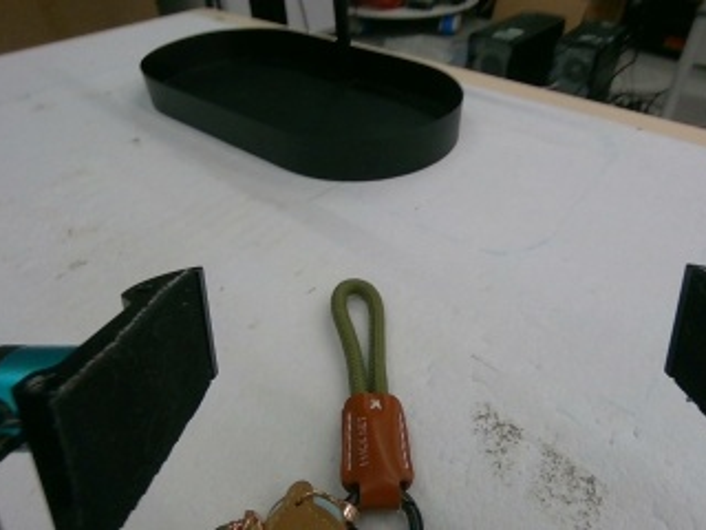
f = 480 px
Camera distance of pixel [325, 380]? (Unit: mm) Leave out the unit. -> 195
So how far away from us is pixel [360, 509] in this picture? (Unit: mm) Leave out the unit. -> 150
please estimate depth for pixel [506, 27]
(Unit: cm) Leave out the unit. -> 154.4
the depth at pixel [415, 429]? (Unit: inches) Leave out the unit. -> 7.0
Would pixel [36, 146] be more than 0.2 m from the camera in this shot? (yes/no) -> Yes
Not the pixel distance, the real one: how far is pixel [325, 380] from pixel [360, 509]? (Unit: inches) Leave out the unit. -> 2.2
